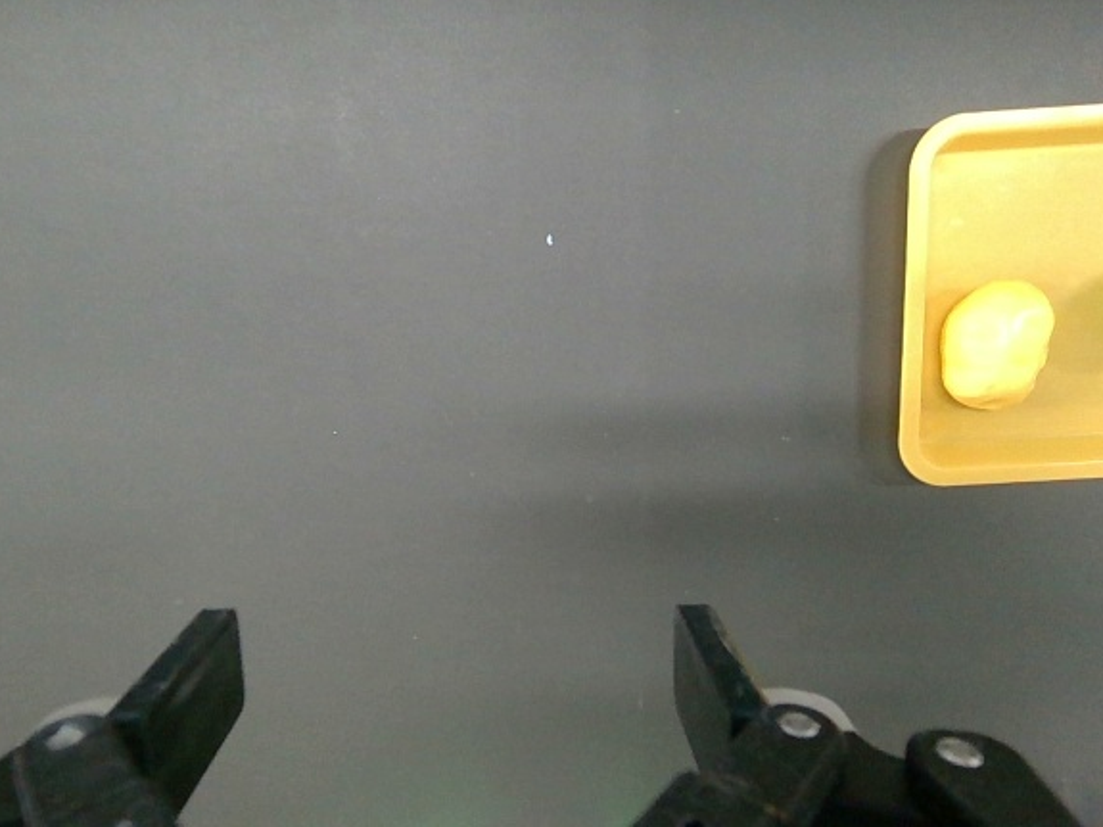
Input: What's the biggest dimension of the yellow-tan potato at pixel (996, 344)?
[1] 0.02 m
[2] 0.04 m
[3] 0.20 m
[4] 0.09 m
Output: 4
